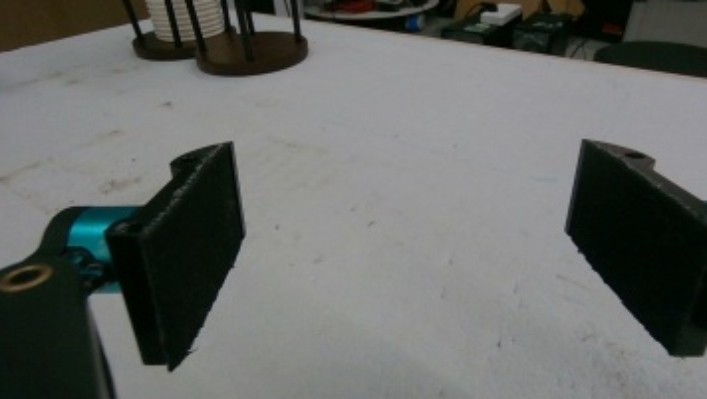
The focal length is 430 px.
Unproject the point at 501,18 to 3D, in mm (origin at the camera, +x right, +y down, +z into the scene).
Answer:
(525, -640, 1490)

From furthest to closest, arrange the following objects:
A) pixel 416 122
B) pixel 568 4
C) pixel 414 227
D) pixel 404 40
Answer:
pixel 568 4 → pixel 404 40 → pixel 416 122 → pixel 414 227

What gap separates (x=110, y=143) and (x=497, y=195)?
0.246m

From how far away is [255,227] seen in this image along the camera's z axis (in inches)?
8.16

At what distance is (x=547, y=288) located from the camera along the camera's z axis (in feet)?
0.538

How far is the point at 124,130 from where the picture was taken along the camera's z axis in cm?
30.6

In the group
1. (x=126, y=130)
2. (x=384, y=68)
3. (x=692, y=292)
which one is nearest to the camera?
(x=692, y=292)

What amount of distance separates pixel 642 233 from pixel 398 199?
5.56 inches

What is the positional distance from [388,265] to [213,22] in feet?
1.257

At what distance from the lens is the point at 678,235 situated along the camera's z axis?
0.232ft

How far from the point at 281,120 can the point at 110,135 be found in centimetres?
11.6

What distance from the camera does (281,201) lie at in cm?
22.3

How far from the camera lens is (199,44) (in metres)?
0.407

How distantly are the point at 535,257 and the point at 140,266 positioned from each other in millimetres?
155

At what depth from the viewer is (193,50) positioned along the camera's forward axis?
42.7 centimetres

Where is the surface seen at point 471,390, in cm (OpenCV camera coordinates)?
(3.7, 6.0, 13.4)

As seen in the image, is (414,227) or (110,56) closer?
(414,227)

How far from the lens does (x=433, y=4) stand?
2673 mm

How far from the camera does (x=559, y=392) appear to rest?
0.131 metres

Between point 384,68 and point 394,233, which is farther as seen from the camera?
point 384,68

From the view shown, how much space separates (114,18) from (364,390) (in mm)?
1353

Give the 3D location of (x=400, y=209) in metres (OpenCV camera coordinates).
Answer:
(0.023, 0.005, 0.211)

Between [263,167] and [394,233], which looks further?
[263,167]
